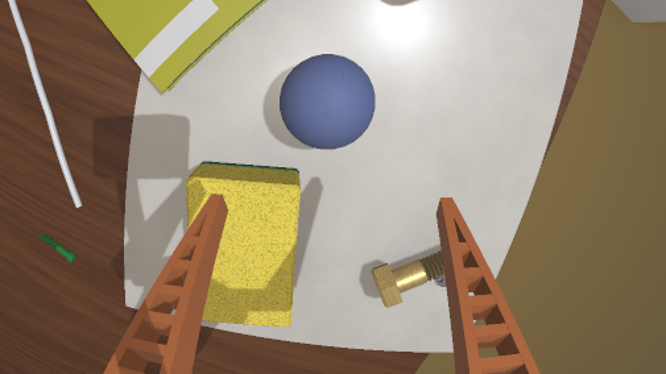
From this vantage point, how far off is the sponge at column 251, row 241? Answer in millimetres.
221
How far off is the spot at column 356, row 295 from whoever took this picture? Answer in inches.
11.4
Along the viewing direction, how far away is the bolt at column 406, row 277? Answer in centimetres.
26.3
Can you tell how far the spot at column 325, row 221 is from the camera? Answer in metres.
0.266
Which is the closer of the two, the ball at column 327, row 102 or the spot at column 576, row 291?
ball at column 327, row 102
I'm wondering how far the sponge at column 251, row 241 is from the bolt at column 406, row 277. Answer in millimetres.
118
